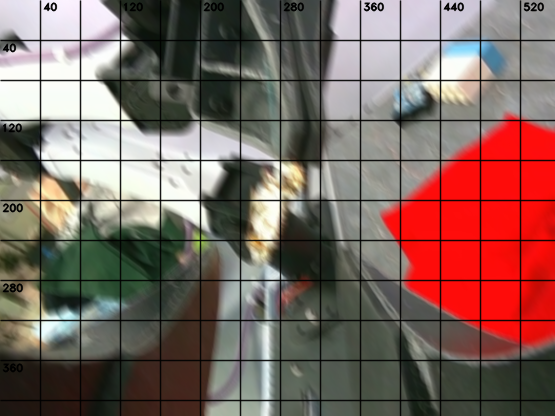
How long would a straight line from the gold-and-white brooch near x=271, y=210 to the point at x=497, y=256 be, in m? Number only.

0.260

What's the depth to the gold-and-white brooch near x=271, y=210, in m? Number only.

0.141

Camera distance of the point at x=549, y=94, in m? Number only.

0.409

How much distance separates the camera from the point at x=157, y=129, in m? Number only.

0.343

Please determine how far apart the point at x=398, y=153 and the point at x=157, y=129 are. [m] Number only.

0.304

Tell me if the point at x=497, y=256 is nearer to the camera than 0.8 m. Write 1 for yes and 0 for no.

1

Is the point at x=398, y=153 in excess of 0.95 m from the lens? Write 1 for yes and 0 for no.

0

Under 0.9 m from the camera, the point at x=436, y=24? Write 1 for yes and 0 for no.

1

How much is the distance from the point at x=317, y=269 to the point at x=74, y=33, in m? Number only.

0.509

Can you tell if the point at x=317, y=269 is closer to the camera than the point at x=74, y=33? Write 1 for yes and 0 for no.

1

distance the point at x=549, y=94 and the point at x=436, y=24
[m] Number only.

0.287

